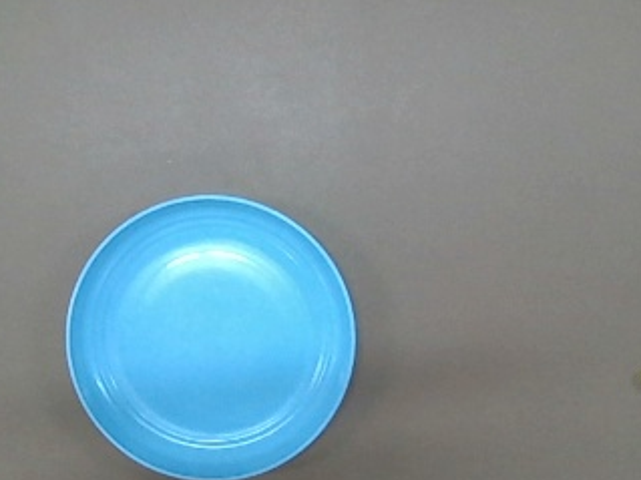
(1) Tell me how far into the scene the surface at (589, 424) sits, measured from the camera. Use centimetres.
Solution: 57
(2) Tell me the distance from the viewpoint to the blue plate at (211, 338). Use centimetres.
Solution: 54
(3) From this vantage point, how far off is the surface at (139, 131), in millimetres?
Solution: 542
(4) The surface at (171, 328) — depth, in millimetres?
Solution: 541
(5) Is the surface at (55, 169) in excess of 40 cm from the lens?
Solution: Yes.
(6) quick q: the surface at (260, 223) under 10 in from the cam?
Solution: No.
